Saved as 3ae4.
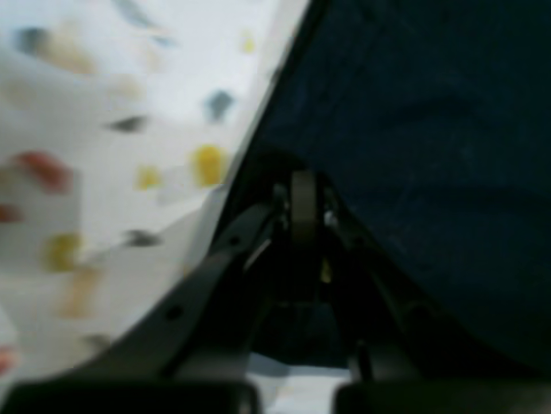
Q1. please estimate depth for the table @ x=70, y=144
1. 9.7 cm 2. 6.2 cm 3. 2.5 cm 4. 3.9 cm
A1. 1

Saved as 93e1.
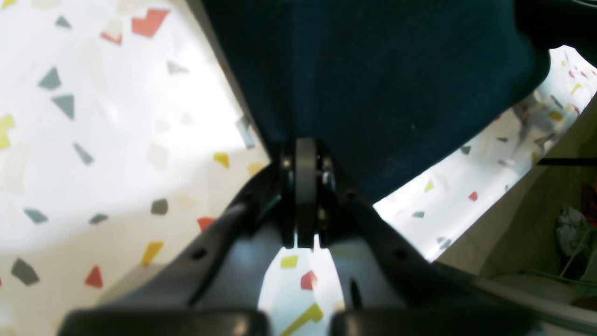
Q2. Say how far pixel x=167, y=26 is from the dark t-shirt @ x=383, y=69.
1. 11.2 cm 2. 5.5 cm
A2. 1

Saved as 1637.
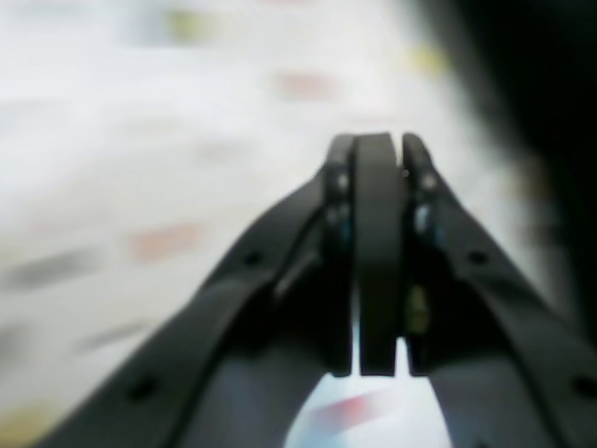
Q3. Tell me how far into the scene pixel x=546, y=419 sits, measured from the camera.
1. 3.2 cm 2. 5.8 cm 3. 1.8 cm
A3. 2

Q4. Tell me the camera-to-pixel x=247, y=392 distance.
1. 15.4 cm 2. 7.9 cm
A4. 2

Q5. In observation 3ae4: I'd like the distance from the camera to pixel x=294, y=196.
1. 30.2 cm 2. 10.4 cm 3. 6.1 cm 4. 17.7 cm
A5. 2

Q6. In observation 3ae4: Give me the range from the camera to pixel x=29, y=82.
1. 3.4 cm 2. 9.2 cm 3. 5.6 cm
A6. 2

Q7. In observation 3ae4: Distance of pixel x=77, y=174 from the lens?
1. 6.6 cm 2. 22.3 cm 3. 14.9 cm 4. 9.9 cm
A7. 4

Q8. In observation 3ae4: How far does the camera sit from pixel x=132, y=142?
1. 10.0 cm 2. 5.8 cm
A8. 1

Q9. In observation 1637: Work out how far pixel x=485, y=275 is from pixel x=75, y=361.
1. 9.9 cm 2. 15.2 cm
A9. 1

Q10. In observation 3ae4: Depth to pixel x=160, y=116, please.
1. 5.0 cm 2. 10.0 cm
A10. 2

